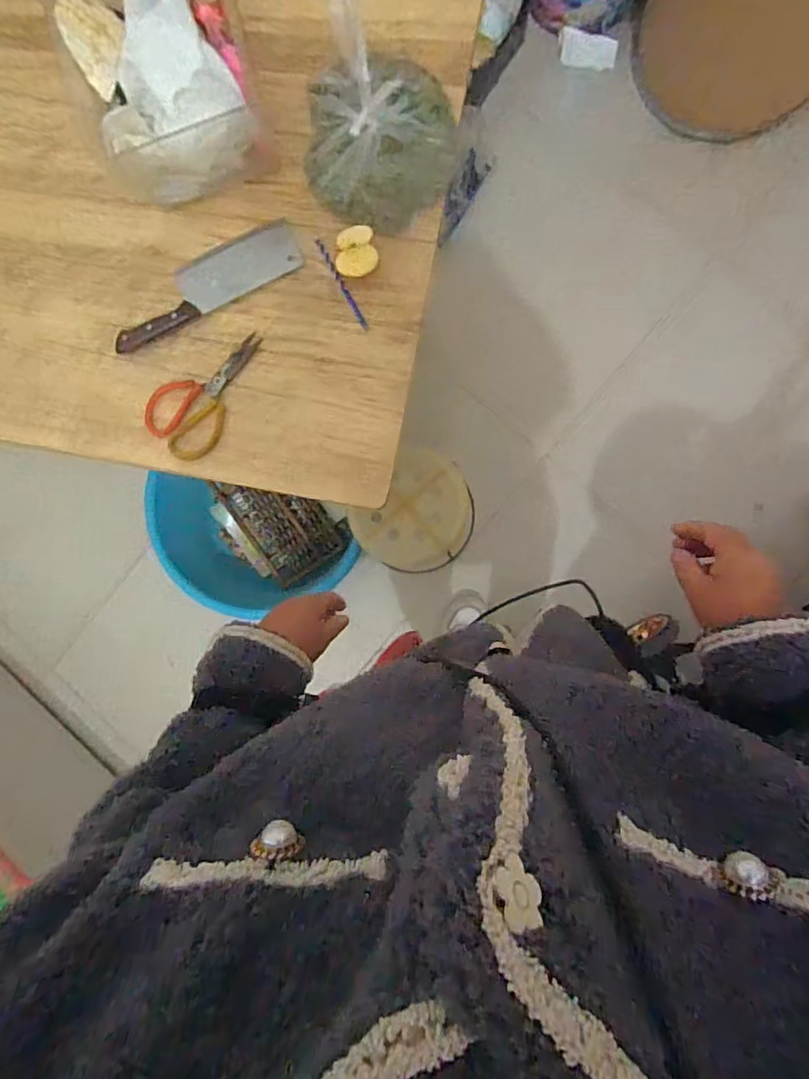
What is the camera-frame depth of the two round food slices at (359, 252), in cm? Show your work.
Edges: (357, 225), (357, 279)
True size across the view ≈ 7.2 cm
Size in pixels = 279 - 225 = 54 px
Focal length ≈ 540 px
Distance from the camera = focal length * true size / size in pixels = 540 * 7.2 / 54 = 72.0 cm
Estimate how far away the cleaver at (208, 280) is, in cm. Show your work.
Edges: (114, 341), (300, 247)
True size across the view ≈ 29.5 cm
Size in pixels = sqrt((300 - 114)^2 + (341 - 247)^2) = 208 px
Distance from the camera = focal length * true size / size in pixels = 540 * 29.5 / 208 = 76.6 cm
